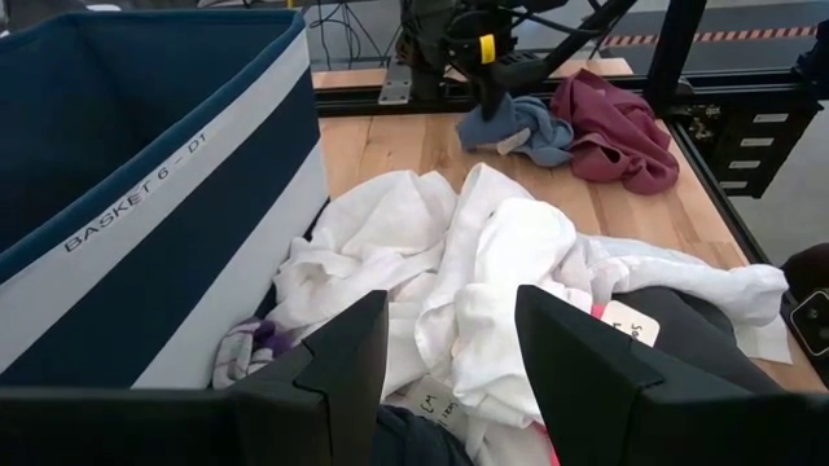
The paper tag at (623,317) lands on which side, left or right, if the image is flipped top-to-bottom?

right

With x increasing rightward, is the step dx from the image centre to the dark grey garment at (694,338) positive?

yes

